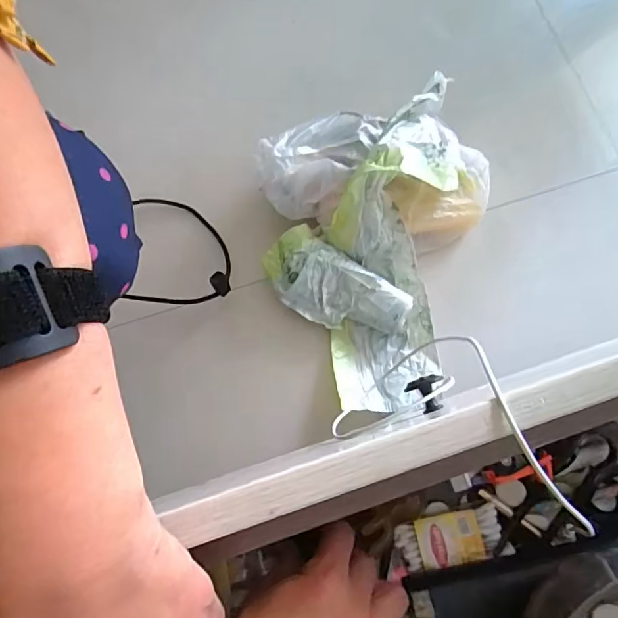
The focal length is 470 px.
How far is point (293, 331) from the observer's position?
50.6 centimetres

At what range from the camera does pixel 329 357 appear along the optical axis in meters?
0.494

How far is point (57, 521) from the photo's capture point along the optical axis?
14.7 centimetres

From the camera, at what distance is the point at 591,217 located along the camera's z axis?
54.9cm

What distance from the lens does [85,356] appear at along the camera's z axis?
0.537 ft

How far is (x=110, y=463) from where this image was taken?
16.1cm

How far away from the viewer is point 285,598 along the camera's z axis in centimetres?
26.9

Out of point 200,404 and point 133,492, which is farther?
point 200,404

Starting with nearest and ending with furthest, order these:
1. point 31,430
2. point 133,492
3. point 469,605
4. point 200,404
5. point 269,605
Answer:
point 31,430
point 133,492
point 269,605
point 469,605
point 200,404

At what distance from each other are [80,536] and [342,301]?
36.6cm

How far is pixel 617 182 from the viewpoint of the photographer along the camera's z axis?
1.831 feet

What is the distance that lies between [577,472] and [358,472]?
0.218 m

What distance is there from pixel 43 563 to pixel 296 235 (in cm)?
38.2

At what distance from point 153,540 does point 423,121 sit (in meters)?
0.456

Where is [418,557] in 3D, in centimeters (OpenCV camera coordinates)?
(8.0, 18.1, 34.2)

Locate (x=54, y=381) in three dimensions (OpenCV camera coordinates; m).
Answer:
(-0.083, 0.024, 0.153)

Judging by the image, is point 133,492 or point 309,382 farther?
point 309,382

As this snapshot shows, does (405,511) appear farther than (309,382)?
No

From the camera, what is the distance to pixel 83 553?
0.151m

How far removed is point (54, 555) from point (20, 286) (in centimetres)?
8.5

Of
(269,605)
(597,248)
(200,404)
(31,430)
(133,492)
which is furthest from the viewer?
(597,248)

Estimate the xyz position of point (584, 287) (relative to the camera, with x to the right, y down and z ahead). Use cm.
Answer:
(31.1, -2.4, 53.1)
